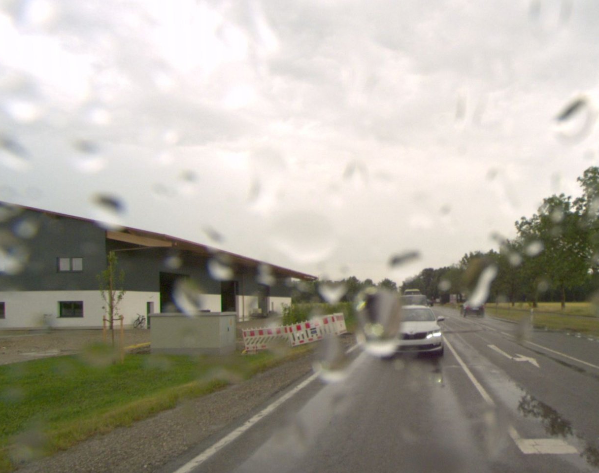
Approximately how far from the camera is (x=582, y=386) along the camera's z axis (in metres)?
6.97

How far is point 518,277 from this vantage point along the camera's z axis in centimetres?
6086

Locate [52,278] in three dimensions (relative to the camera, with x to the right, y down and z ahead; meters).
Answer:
(-17.70, 3.65, 40.65)

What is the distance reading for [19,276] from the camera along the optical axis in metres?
41.3

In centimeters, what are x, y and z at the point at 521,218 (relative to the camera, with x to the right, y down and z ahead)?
(1970, -190, 3690)

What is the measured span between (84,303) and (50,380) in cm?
2636

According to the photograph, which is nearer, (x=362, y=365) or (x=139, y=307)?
(x=362, y=365)

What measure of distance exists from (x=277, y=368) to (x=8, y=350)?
18779mm

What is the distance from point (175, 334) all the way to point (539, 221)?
33723 millimetres

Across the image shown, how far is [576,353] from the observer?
37.3 feet

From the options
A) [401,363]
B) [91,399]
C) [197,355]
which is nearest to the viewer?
[401,363]

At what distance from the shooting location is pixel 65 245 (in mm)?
40790

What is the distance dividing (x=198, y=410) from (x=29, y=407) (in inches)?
194

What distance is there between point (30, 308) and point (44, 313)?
1.12m

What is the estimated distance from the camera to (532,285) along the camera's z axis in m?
58.5

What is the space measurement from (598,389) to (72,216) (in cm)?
3928

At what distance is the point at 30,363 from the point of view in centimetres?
1912

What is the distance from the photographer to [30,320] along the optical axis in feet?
133

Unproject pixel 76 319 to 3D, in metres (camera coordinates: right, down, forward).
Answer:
(-16.08, 6.69, 39.82)

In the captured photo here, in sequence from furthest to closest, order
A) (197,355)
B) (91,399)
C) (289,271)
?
(289,271), (197,355), (91,399)

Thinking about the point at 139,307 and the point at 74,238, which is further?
the point at 139,307

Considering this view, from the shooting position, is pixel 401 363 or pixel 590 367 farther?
pixel 401 363

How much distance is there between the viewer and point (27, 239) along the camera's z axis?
41579mm
